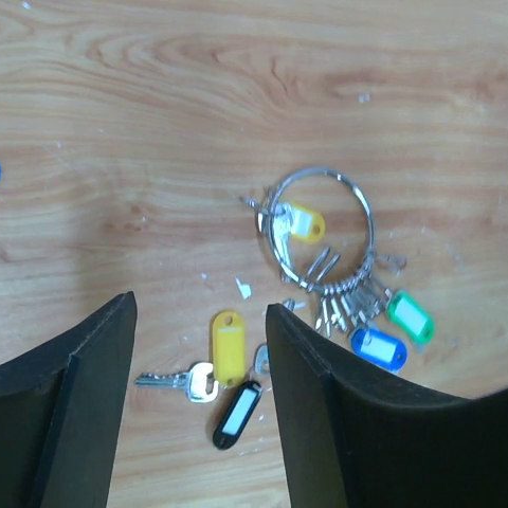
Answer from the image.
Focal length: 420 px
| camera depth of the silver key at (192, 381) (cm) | 25.8 |
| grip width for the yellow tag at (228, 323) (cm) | 2.1 |
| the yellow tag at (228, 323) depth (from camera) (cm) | 26.5 |
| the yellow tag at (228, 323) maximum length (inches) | 1.9 |
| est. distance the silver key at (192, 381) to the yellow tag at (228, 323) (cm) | 4.3 |
